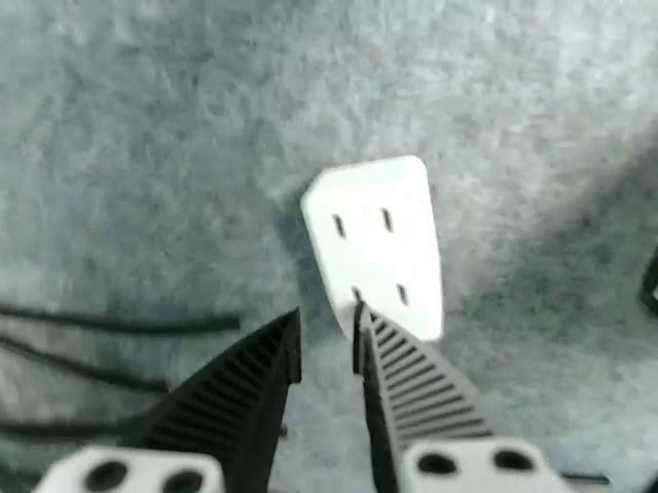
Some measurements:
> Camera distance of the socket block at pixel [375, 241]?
I'd say 12.8 centimeters.
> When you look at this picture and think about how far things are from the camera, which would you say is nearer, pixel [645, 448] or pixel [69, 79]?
Should be pixel [69, 79].
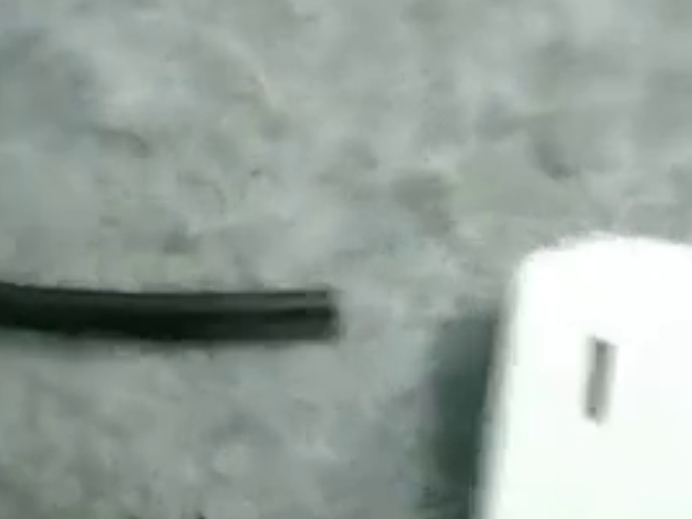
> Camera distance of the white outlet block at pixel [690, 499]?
I'd say 9.2 centimeters.
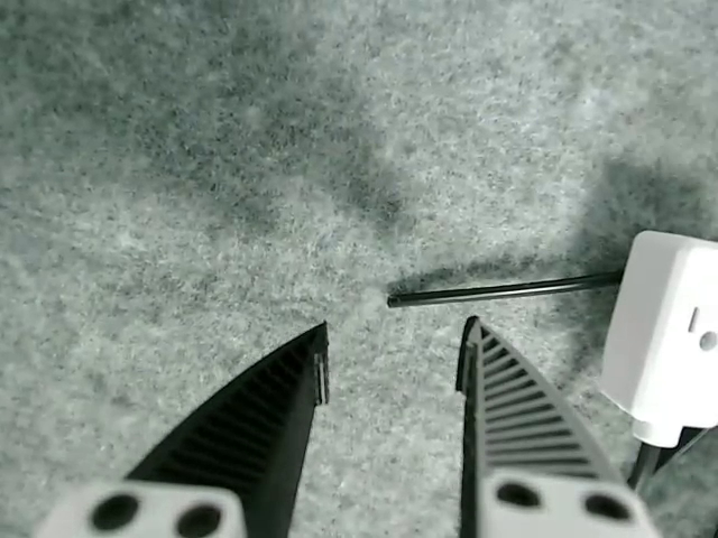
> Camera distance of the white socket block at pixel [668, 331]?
I'd say 12.8 centimeters.
